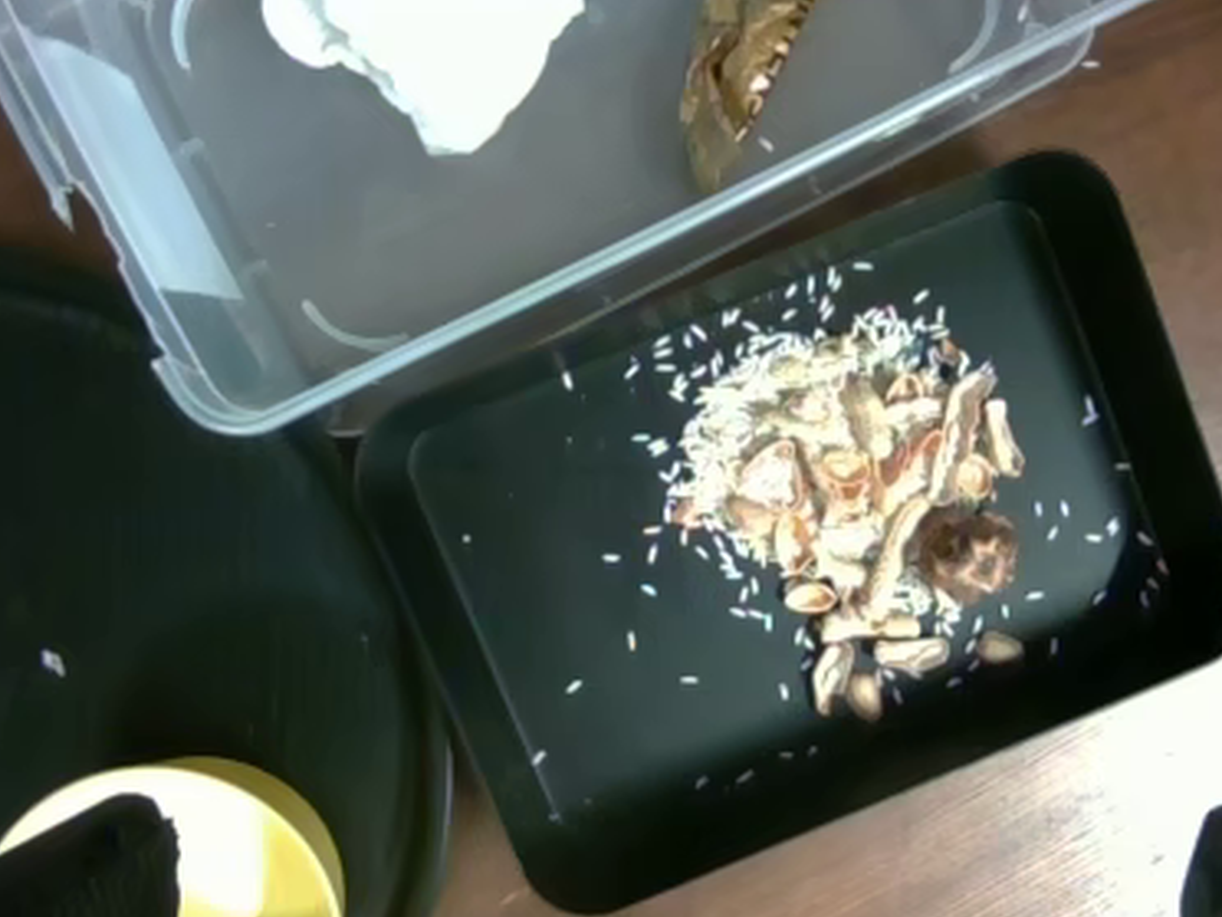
[request] Rotating the image by a full turn, which half holds the yellow bowl located at (x=264, y=885), right or left?
[reply] left
[request] If each half of the frame held a separate inventory, which half's inventory, right or left, would be missing the yellow bowl located at (x=264, y=885)?
[reply] right
